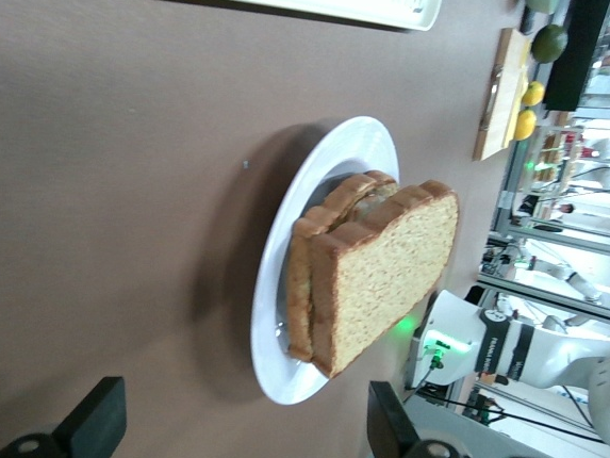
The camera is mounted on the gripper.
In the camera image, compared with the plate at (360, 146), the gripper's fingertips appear lower.
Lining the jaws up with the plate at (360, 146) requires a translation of 3 inches right and 5 inches up.
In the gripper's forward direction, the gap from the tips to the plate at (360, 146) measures 5 inches.
